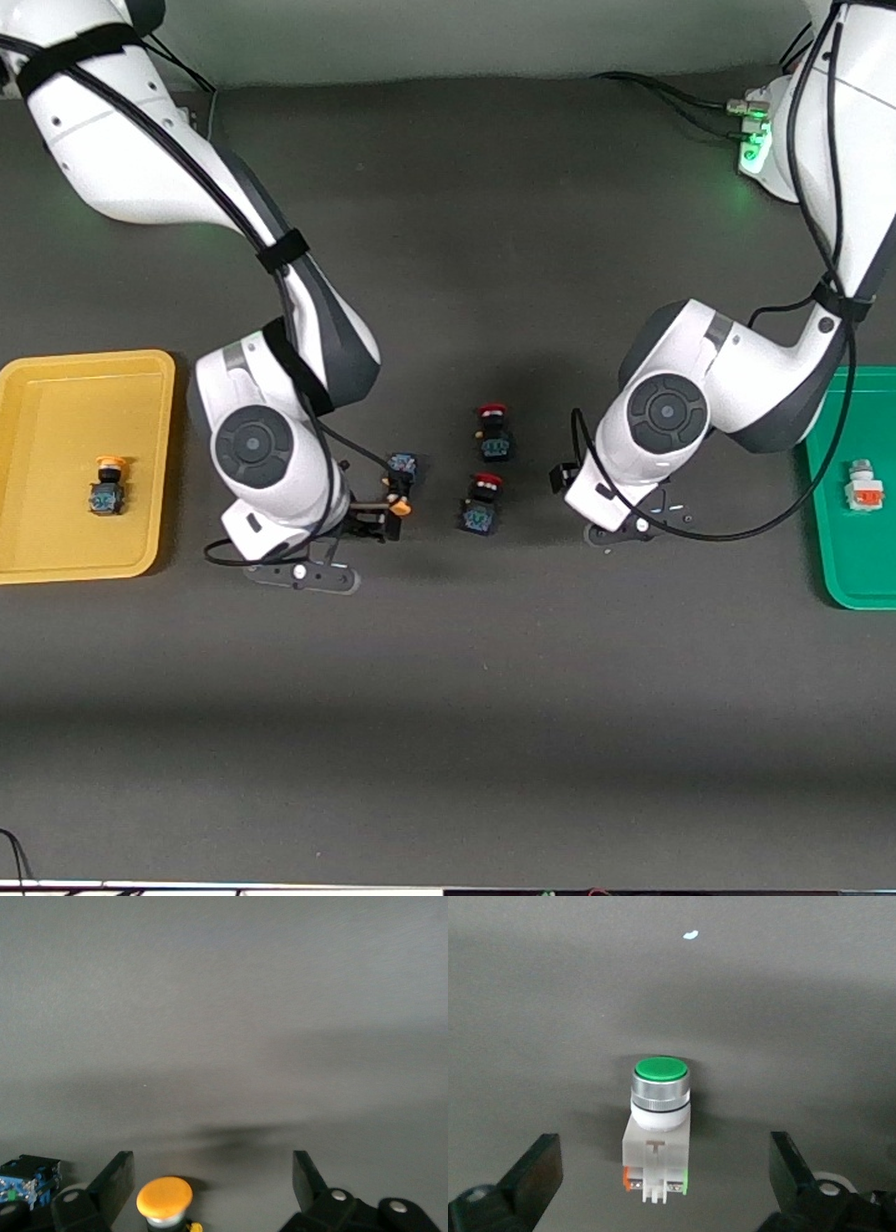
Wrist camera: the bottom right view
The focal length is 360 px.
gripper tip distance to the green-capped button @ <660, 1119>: 1.8 centimetres
